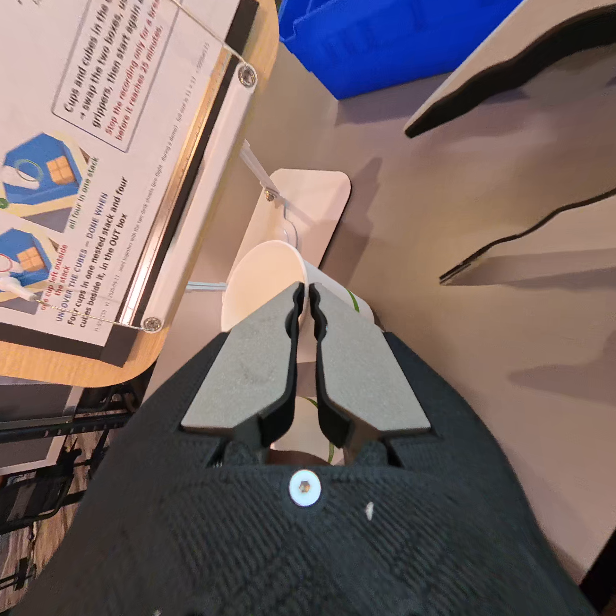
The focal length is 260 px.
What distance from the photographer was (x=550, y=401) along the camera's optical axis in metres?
0.16

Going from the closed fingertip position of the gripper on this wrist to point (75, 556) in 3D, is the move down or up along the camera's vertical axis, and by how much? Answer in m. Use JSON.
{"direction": "down", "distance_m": 0.057}

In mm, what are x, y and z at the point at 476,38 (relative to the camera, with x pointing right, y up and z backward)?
(134, 214, -205)

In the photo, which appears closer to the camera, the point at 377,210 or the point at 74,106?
the point at 74,106

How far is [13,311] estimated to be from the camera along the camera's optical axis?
0.18 m

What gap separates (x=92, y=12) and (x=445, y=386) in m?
0.27

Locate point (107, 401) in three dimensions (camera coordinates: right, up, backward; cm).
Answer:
(-132.8, -62.0, -171.3)

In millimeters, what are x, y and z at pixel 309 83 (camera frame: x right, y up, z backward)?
(3, 329, -378)

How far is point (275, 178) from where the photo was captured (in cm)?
38.1

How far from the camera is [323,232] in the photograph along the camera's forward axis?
304 mm

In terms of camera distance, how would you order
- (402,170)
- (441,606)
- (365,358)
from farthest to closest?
(402,170)
(365,358)
(441,606)

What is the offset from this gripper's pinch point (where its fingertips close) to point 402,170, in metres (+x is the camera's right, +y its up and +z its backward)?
(0.094, 0.122, -0.105)

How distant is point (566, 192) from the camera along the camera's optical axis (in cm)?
17.6

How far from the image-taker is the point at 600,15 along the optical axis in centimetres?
7.6

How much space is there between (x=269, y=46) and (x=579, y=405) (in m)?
0.32

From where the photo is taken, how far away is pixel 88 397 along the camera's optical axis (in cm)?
161.5

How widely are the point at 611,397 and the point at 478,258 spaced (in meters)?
0.14

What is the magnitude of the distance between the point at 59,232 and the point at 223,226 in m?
0.30

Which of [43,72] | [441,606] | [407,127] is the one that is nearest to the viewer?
[441,606]

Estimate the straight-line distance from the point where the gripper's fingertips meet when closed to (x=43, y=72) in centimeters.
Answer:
20.1

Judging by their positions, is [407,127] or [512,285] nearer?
[407,127]

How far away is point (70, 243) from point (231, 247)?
0.851 ft

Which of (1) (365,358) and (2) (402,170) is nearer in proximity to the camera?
(1) (365,358)

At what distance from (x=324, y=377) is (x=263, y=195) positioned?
37.5 centimetres

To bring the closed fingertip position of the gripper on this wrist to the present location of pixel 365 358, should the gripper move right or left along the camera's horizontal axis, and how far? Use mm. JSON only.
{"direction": "right", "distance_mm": 19}

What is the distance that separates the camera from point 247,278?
0.20 m

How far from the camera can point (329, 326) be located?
3.83 inches
